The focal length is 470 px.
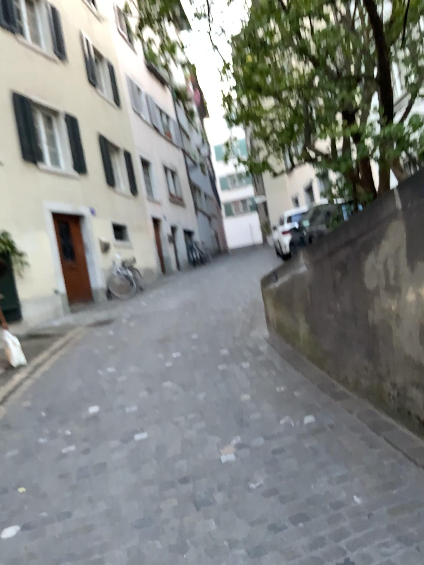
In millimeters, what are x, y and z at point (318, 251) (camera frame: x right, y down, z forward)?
(917, -212, 4062)

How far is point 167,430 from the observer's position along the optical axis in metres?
3.46

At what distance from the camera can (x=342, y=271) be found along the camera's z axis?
350 cm

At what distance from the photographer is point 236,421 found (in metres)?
3.40

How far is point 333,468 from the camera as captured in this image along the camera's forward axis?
2.59m

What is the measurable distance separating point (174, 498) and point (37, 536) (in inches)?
29.1

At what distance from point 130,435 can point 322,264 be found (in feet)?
6.61

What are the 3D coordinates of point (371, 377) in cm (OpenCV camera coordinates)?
(108, 68, 321)

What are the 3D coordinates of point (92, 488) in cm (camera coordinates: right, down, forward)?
(-72, 129, 290)

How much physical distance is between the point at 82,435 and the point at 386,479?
7.47ft

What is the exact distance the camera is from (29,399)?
4773mm

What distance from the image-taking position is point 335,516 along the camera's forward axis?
220 cm

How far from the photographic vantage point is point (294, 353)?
4.54 metres

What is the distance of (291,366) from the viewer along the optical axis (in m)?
4.28

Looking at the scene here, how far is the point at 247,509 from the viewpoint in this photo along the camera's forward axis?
2381 millimetres

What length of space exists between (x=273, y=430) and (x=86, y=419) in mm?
1674

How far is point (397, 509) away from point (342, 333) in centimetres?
156

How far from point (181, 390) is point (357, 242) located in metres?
2.05
